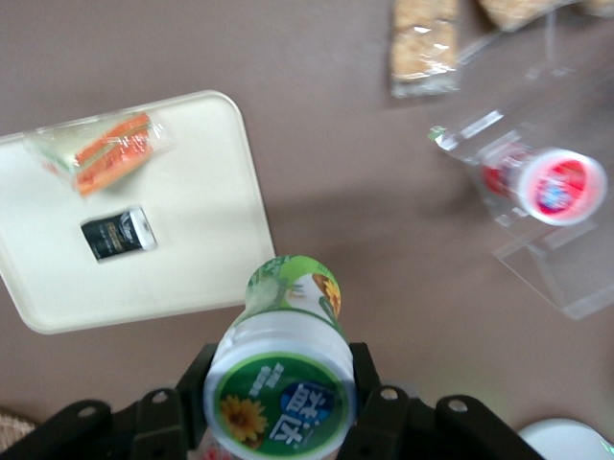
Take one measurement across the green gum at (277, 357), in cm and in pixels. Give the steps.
Actual size ≈ 4.7 cm
Edge pixels: (213, 357), (352, 357)
Size in pixels = 352 - 213 = 139 px
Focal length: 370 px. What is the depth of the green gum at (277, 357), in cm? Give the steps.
Depth = focal length × actual size / size in pixels = 370 × 4.7 / 139 = 12.5 cm
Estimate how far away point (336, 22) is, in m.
0.40
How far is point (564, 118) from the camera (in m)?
0.41
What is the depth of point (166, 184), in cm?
46.2
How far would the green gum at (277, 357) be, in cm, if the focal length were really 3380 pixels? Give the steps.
Depth = focal length × actual size / size in pixels = 3380 × 4.7 / 139 = 114.3 cm
